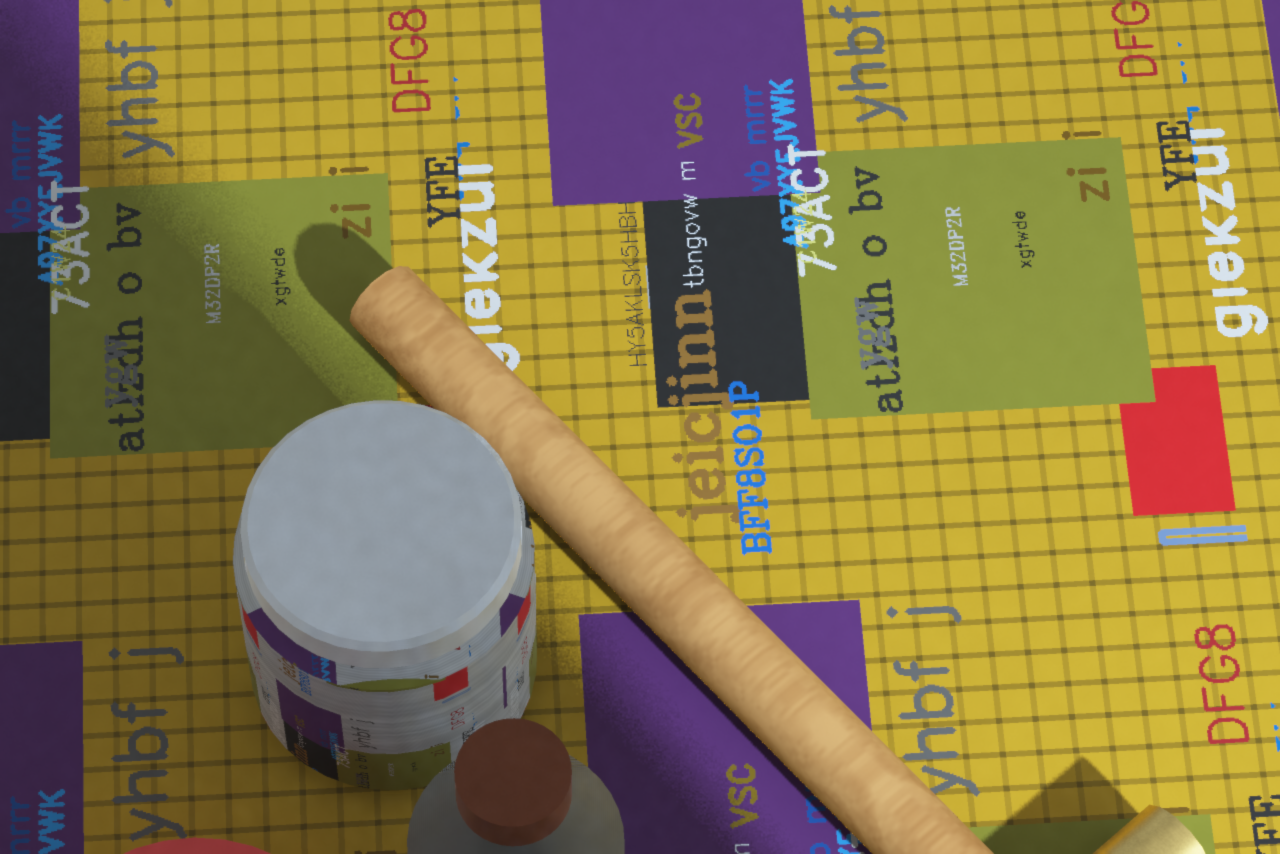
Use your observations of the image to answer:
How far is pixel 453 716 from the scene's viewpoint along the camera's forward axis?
1.259 m

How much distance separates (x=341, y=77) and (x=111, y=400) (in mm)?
134

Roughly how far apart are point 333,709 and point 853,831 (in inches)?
6.10

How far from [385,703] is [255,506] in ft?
0.215

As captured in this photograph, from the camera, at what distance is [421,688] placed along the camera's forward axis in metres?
1.235

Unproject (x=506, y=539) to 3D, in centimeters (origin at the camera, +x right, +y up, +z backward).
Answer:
(-3.7, -3.1, -123.2)

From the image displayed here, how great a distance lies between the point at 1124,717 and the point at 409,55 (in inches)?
12.37

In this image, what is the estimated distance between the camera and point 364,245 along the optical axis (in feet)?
4.545

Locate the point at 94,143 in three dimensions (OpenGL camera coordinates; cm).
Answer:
(-17.1, 8.9, -140.2)

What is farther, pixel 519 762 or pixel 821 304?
pixel 821 304

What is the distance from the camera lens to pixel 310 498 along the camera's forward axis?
123.7 centimetres

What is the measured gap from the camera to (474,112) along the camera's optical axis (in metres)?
1.408

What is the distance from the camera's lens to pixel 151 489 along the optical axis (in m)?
1.345

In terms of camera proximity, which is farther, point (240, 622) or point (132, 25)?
point (132, 25)

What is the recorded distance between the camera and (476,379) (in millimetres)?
1335

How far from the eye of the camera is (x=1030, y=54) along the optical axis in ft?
4.660

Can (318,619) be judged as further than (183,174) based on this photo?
No
